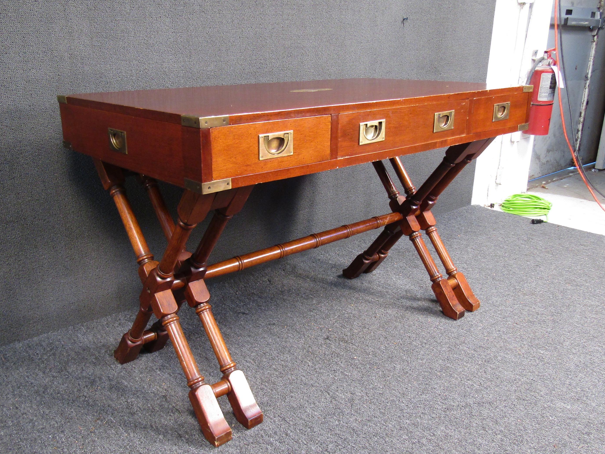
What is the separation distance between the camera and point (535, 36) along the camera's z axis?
3.19 m

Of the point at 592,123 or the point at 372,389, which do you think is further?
the point at 592,123

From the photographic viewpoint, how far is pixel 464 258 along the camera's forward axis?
8.05 ft

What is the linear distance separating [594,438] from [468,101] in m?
0.93

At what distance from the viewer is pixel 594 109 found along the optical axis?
4345mm

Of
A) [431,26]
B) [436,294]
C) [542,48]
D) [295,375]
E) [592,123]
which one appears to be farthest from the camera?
[592,123]

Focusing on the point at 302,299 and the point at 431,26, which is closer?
the point at 302,299

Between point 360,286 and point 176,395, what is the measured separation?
911 millimetres

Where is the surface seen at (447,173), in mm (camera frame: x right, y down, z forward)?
(491, -181, 1887)

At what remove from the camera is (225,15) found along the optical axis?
1885mm

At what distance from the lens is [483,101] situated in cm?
163

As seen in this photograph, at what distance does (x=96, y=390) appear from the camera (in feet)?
4.75

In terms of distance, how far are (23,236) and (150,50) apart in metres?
0.70

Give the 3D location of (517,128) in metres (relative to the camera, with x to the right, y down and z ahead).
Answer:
(0.69, -0.31, 1.80)

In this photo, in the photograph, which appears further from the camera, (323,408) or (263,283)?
(263,283)

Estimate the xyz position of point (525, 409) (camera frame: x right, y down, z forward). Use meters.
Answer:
(0.58, 0.47, 1.44)

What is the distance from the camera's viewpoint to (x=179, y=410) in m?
1.39

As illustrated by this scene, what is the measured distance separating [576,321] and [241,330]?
1143 mm

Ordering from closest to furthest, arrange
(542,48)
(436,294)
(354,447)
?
(354,447) < (436,294) < (542,48)

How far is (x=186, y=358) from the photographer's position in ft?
4.39

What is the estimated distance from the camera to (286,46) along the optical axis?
82.3 inches

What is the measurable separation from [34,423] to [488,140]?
1544mm

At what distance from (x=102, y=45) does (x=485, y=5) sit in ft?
6.74
